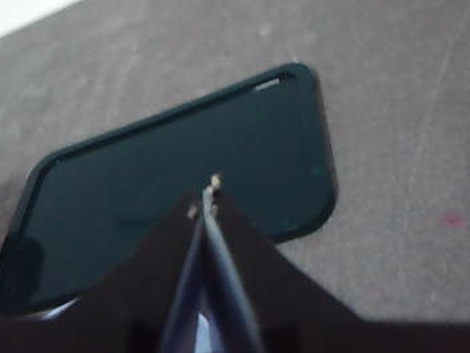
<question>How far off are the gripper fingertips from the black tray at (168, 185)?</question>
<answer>316 millimetres</answer>
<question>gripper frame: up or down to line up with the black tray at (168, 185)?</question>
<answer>down</answer>
